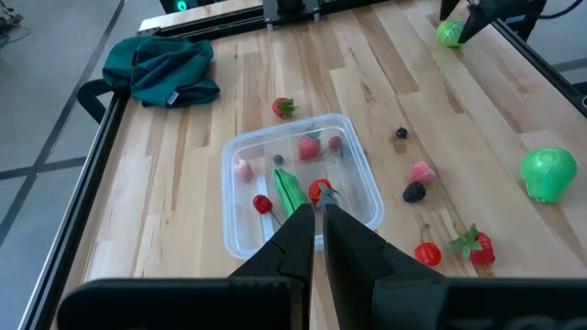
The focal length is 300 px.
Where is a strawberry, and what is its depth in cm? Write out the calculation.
Location: (282, 105)
Edges: (273, 105), (294, 110)
Size in the image = sqrt((294 - 273)^2 + (110 - 105)^2) = 22 px
Actual size: about 3.7 cm
Distance from the camera = focal length * actual size / size in the image = 300 * 3.7 / 22 = 50.5 cm
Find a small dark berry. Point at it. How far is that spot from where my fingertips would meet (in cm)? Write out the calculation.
Where the fingertips would meet: pixel (323, 219), depth: about 11.0 cm
Small dark berry: pixel (415, 192), depth: about 36.7 cm
Ahead = object depth - fingertip depth = 36.7 - 11.0 = 25.7 cm
Right of the fingertips: about 13.8 cm
Down from the fingertips: about 1.2 cm
Straight-line distance = sqrt(ahead^2 + right^2 + down^2) = sqrt(25.7^2 + 13.8^2 + 1.2^2) = 29.2 cm
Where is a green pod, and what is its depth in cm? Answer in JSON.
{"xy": [292, 196], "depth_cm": 38.9}
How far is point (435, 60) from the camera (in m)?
0.536
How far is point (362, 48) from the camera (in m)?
0.596
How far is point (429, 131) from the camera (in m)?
0.442
